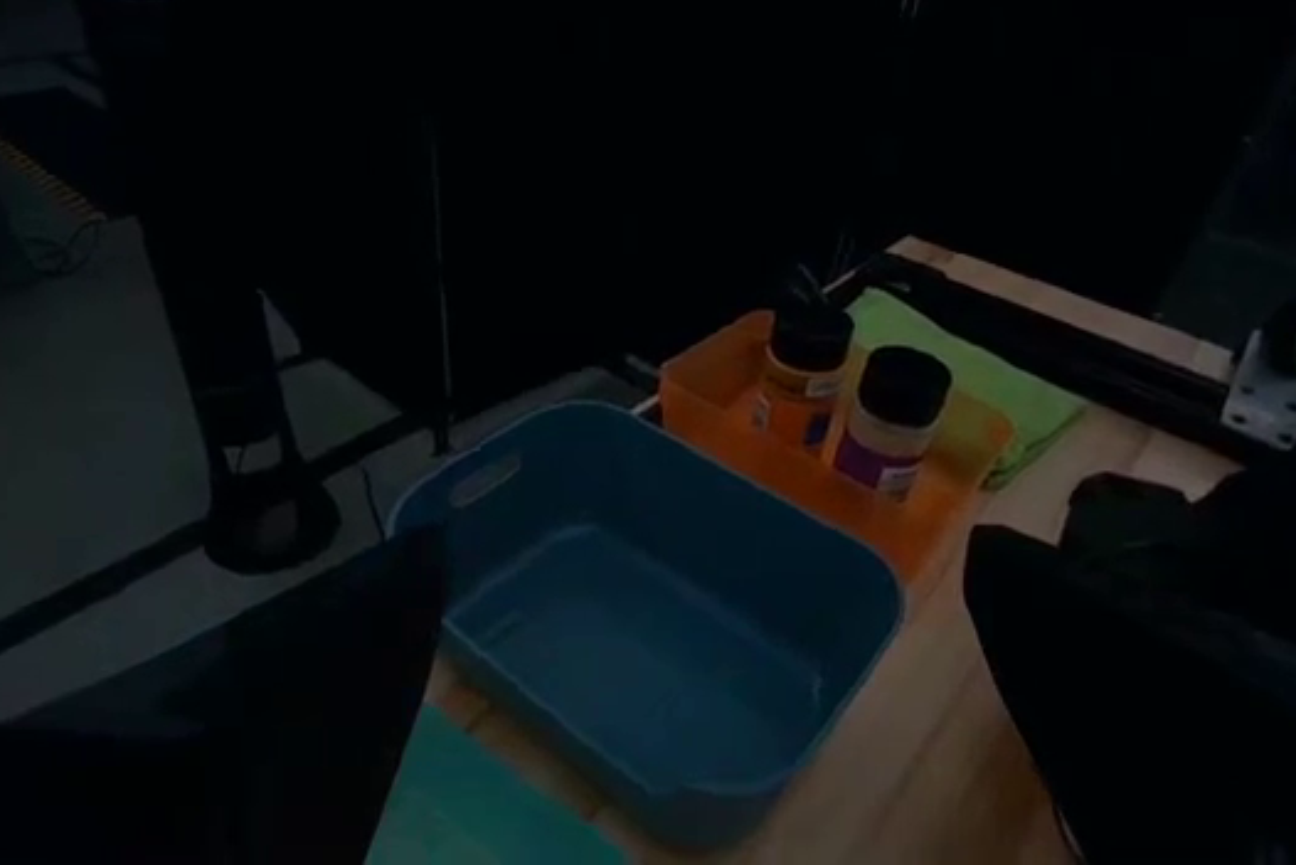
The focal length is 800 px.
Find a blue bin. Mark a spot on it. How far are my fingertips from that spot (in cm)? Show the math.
Where the fingertips would meet: pixel (717, 568), depth ≈ 11.0 cm
Blue bin: pixel (673, 619), depth ≈ 41.8 cm
Forward = object depth − fingertip depth = 41.8 − 11.0 = 30.8 cm
Right of the fingertips ≈ 0.6 cm
Down from the fingertips ≈ 8.1 cm
Straight-line distance = √(forward² + right² + down²) = √(30.8² + 0.6² + 8.1²) = 31.9 cm
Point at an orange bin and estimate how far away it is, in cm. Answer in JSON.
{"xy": [713, 375], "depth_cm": 52.3}
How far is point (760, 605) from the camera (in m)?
0.406
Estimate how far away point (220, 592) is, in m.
1.447
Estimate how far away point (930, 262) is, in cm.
79.9
